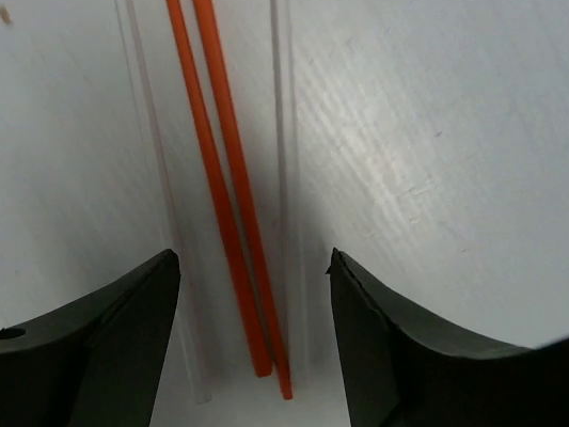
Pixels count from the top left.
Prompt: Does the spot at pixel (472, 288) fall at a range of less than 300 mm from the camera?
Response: yes

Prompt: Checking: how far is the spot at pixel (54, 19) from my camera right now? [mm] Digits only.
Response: 148

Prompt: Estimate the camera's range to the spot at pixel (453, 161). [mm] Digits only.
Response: 158

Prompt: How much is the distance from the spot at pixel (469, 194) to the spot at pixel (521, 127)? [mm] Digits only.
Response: 31

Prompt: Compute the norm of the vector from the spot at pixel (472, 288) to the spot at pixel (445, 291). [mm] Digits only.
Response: 11

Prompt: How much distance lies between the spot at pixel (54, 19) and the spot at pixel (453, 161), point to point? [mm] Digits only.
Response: 156

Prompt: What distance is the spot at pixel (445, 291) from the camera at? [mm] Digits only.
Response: 167

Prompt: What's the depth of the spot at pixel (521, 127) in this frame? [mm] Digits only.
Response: 157

